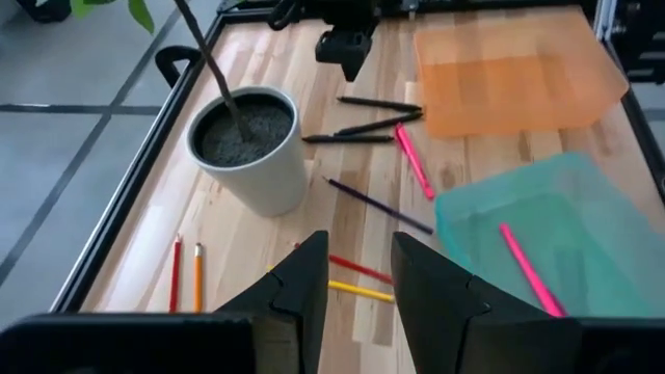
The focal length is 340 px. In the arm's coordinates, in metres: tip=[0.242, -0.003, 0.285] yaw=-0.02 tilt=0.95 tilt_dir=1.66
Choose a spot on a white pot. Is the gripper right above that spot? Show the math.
White pot: pixel (266, 182)
Spot straight below the gripper: (387, 365)
Gap right in the picture ≈ -0.121 m
Gap up in the picture ≈ 0.181 m
Picture right, in the arm's axes = (cos(yaw), sin(yaw)) = (cos(-0.02), sin(-0.02)) = (1.000, -0.020)
Picture up, in the arm's axes = (-sin(yaw), cos(yaw)) = (0.020, 1.000)
Move = gap right × picture right + gap up × picture up = -0.121 × (1.000, -0.020) + 0.181 × (0.020, 1.000) = (-0.117, 0.183) m
New position = tip + move = (0.242, -0.003) + (-0.117, 0.183) = (0.125, 0.180) m
Distance to move = √((-0.117)² + 0.183²) = 0.217 m
Lined up (within 0.02 m)? 0.217 ≥ 0.02, so no
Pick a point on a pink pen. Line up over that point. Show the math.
Pink pen: pixel (400, 133)
Spot straight below the gripper: (387, 365)
Gap right in the picture ≈ 0.047 m
Gap up in the picture ≈ 0.316 m
Picture right, in the arm's axes = (cos(yaw), sin(yaw)) = (cos(-0.02), sin(-0.02)) = (1.000, -0.020)
Picture up, in the arm's axes = (-sin(yaw), cos(yaw)) = (0.020, 1.000)
Move = gap right × picture right + gap up × picture up = 0.047 × (1.000, -0.020) + 0.316 × (0.020, 1.000) = (0.053, 0.315) m
New position = tip + move = (0.242, -0.003) + (0.053, 0.315) = (0.295, 0.312) m
Distance to move = √(0.053² + 0.315²) = 0.319 m
Lined up before moving (within 0.02 m)? 0.319 ≥ 0.02, so no
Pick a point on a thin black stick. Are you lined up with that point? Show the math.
Thin black stick: pixel (209, 57)
Spot straight below the gripper: (387, 365)
Gap right in the picture ≈ -0.142 m
Gap up in the picture ≈ 0.236 m
Picture right, in the arm's axes = (cos(yaw), sin(yaw)) = (cos(-0.02), sin(-0.02)) = (1.000, -0.020)
Picture up, in the arm's axes = (-sin(yaw), cos(yaw)) = (0.020, 1.000)
Move = gap right × picture right + gap up × picture up = -0.142 × (1.000, -0.020) + 0.236 × (0.020, 1.000) = (-0.137, 0.239) m
New position = tip + move = (0.242, -0.003) + (-0.137, 0.239) = (0.105, 0.236) m
Distance to move = √((-0.137)² + 0.239²) = 0.275 m
Lined up (within 0.02 m)? 0.275 ≥ 0.02, so no
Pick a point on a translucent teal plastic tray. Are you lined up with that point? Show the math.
Translucent teal plastic tray: pixel (592, 244)
Spot straight below the gripper: (387, 365)
Gap right in the picture ≈ 0.252 m
Gap up in the picture ≈ 0.123 m
Picture right, in the arm's axes = (cos(yaw), sin(yaw)) = (cos(-0.02), sin(-0.02)) = (1.000, -0.020)
Picture up, in the arm's axes = (-sin(yaw), cos(yaw)) = (0.020, 1.000)
Move = gap right × picture right + gap up × picture up = 0.252 × (1.000, -0.020) + 0.123 × (0.020, 1.000) = (0.254, 0.118) m
New position = tip + move = (0.242, -0.003) + (0.254, 0.118) = (0.496, 0.115) m
Distance to move = √(0.254² + 0.118²) = 0.280 m
Lined up (within 0.02 m)? 0.280 ≥ 0.02, so no
